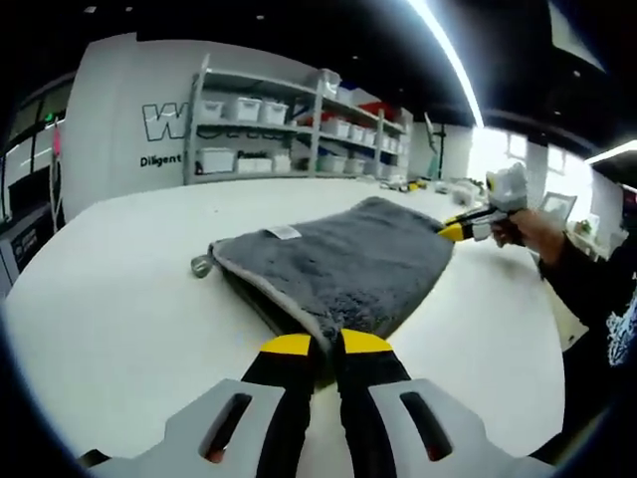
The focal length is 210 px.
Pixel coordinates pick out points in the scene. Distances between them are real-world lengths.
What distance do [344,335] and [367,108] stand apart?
4752 mm

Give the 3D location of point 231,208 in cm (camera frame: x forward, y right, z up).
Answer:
(44.2, -20.4, 6.6)

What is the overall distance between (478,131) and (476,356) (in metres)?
6.246

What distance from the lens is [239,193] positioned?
62.3 centimetres

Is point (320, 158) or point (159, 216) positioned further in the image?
point (320, 158)

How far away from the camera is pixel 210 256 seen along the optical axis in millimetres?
205

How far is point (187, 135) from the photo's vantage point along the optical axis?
1902mm

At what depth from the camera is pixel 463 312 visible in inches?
6.23

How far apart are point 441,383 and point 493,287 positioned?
0.182m

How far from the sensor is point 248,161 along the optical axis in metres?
2.282

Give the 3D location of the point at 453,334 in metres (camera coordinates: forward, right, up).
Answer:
(0.133, 0.106, -0.077)

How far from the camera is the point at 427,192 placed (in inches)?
50.75

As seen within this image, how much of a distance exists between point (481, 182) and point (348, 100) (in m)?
3.050

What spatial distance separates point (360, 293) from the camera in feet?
0.487

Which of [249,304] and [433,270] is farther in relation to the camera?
[433,270]

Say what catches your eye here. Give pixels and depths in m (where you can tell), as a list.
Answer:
- white label (283, 233): 0.227 m
- towel (339, 264): 0.182 m
- white table (108, 299)

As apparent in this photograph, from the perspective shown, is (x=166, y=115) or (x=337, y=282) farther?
(x=166, y=115)

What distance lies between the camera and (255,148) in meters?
2.596
